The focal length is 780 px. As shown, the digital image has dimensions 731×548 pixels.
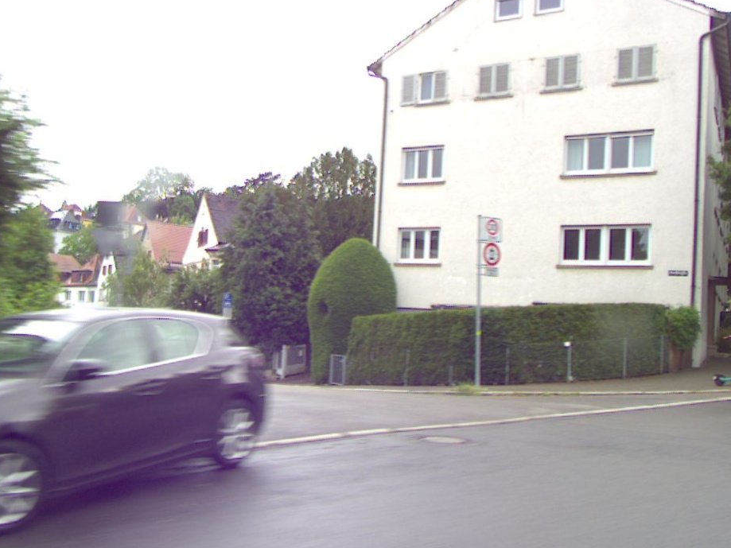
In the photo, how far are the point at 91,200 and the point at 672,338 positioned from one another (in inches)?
652

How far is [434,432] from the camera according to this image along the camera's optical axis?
9.18 m

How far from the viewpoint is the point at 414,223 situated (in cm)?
3013

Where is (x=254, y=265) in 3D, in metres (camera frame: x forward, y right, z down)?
(33.17, -4.77, -0.35)

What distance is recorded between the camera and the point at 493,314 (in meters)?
22.2

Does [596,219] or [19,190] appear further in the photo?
[596,219]

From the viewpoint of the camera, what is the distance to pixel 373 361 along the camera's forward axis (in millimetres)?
24958

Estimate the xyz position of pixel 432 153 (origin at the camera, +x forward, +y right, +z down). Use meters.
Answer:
(33.86, 2.70, -4.89)

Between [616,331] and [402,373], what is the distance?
19.4 feet

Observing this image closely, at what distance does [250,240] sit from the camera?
111ft

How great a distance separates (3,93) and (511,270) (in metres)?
21.0

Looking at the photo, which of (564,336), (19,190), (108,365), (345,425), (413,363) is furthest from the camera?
(413,363)

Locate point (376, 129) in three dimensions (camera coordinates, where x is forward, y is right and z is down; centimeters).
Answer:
(3092, 34, -539)

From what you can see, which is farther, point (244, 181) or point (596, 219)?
point (244, 181)

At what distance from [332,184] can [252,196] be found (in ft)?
15.8

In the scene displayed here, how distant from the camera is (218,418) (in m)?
7.11

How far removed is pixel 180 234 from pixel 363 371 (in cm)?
5461

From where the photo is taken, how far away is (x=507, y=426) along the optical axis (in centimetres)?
999

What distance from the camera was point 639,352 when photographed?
22.7 meters

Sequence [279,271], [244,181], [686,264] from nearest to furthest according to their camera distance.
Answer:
1. [686,264]
2. [279,271]
3. [244,181]

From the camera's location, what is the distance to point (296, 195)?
141 ft

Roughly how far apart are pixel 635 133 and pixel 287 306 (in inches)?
583

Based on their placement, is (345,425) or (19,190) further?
(19,190)
